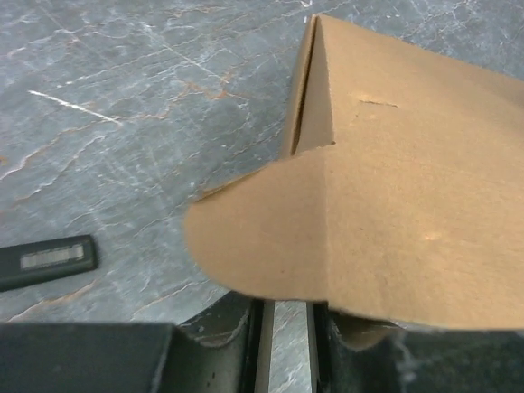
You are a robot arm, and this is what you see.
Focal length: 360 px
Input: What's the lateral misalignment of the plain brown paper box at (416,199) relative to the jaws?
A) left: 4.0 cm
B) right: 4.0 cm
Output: B
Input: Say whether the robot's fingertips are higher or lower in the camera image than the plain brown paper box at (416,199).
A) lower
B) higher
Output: A
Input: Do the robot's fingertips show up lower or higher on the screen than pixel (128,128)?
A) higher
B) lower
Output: B
